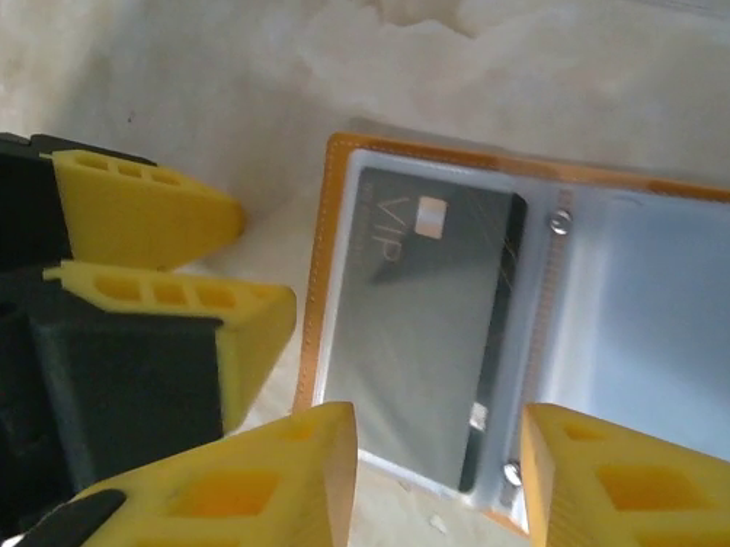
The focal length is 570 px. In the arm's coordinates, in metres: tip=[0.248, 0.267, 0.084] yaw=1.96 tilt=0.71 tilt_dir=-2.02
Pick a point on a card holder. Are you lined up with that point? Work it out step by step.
Card holder: pixel (719, 322)
Going straight down, the gripper lands at: (562, 363)
Offset right in the picture ≈ 0.038 m
Offset up in the picture ≈ 0.013 m
Picture right, in the arm's axes = (cos(yaw), sin(yaw)) = (cos(1.96), sin(1.96)) = (-0.379, 0.925)
Picture up, in the arm's axes = (-sin(yaw), cos(yaw)) = (-0.925, -0.379)
Move = offset right × picture right + offset up × picture up = 0.038 × (-0.379, 0.925) + 0.013 × (-0.925, -0.379) = (-0.026, 0.030) m
Goal = tip + move = (0.248, 0.267) + (-0.026, 0.030) = (0.222, 0.297) m
Distance to move = √((-0.026)² + 0.030²) = 0.040 m
Lined up (within 0.02 m)? 0.040 ≥ 0.02, so no
